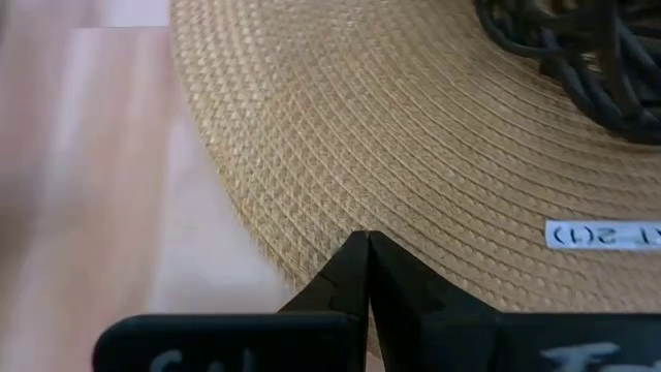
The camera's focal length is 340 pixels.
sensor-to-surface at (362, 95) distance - 12.0 cm
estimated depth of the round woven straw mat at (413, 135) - 11.6 cm
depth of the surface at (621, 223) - 10.4 cm
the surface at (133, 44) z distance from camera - 11.7 cm
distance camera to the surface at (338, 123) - 11.6 cm
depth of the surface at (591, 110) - 11.2 cm
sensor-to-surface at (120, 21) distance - 11.9 cm
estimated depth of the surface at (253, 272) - 10.0 cm
